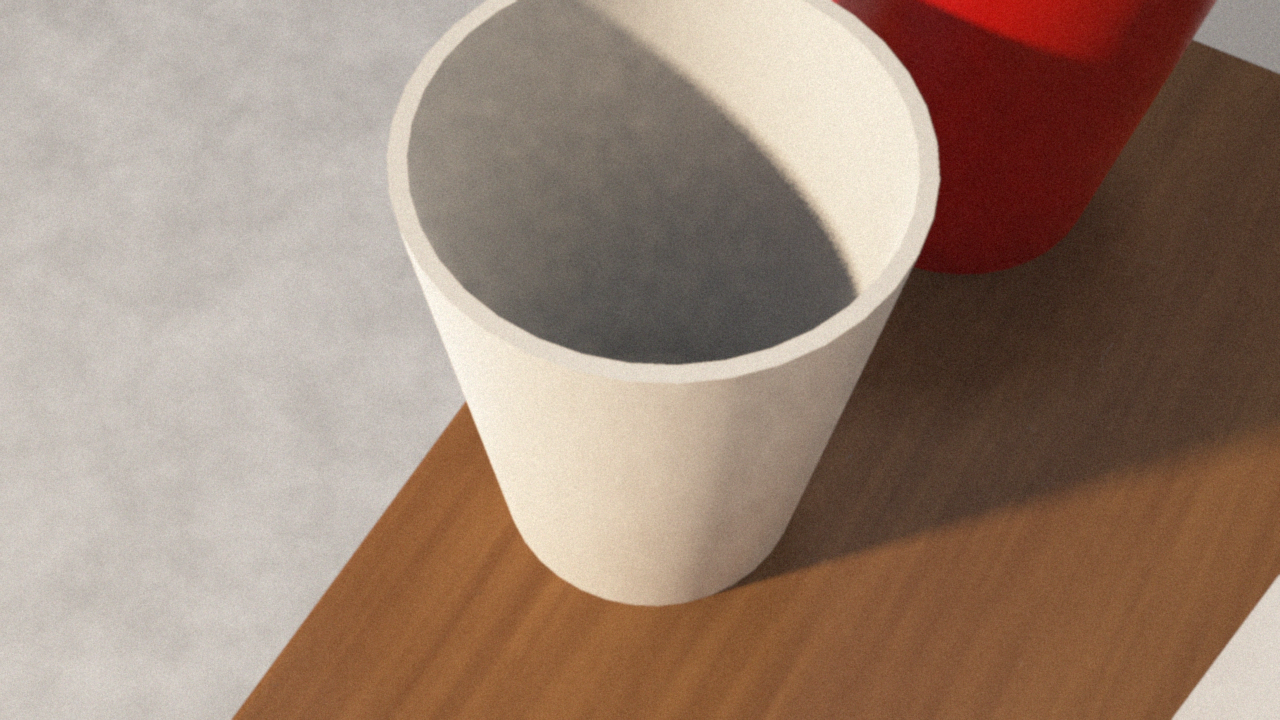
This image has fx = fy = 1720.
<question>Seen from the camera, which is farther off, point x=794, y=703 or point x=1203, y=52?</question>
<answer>point x=1203, y=52</answer>
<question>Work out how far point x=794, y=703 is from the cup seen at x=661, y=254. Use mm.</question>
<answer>89</answer>
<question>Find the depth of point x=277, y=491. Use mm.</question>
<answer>1293</answer>
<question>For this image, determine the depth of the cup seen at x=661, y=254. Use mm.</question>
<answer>336</answer>
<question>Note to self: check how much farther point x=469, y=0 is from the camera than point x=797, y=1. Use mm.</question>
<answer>1289</answer>
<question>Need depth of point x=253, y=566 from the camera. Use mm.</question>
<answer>1260</answer>
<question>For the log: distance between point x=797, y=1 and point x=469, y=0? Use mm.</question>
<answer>1329</answer>
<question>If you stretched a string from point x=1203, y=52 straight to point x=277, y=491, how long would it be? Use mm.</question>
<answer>986</answer>
